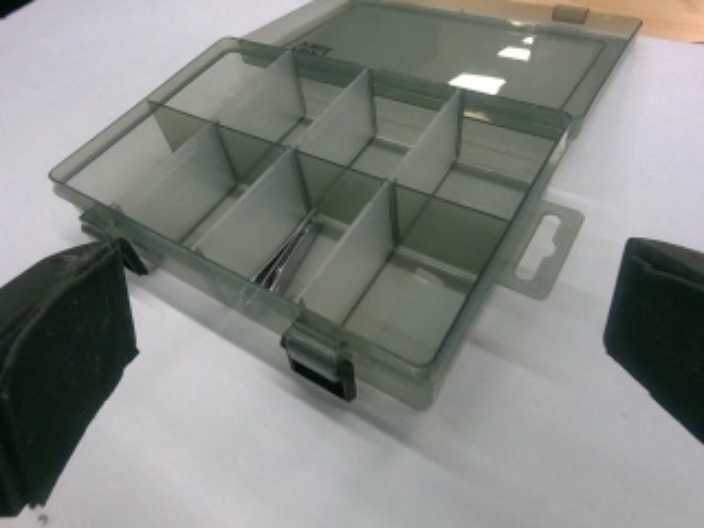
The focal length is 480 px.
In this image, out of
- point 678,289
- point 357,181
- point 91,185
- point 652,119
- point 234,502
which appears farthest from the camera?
point 652,119

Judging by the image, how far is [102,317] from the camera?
0.075 m

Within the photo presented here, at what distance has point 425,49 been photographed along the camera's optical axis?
0.311 metres

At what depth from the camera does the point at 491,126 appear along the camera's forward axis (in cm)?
22.3

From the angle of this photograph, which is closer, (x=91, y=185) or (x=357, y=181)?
(x=357, y=181)

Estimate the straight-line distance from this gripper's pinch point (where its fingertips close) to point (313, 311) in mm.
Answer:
60

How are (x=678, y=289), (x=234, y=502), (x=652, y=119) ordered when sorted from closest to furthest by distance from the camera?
(x=678, y=289) < (x=234, y=502) < (x=652, y=119)

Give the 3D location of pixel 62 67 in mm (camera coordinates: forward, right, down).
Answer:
(366, -228, -155)

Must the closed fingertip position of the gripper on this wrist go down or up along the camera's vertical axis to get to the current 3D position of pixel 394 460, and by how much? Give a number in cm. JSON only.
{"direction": "down", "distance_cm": 6.1}

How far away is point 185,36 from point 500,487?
1.226ft

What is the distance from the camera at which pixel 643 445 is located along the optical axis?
159mm

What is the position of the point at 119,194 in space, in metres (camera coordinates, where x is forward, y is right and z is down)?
(0.242, -0.120, -0.036)

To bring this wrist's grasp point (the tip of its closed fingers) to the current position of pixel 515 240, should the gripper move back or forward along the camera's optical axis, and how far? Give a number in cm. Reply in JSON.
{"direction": "forward", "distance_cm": 5.6}

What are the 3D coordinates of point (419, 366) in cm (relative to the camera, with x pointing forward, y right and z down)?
(13.9, 1.9, 3.0)

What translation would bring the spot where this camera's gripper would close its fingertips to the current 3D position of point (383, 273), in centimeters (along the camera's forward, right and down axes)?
(9.7, 0.9, -0.2)

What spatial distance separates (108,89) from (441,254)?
27.7 cm

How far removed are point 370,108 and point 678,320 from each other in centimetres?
19.9

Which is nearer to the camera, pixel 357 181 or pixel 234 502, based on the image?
pixel 234 502

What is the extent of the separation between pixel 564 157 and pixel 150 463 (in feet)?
0.755

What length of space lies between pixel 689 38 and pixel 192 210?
0.998 feet

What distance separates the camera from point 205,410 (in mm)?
182

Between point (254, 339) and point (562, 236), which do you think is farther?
point (254, 339)

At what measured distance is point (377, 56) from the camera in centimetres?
31.6

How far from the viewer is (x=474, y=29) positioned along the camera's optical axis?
1.020 ft

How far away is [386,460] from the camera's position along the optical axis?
165 millimetres

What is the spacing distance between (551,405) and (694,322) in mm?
108

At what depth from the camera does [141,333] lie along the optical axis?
206mm
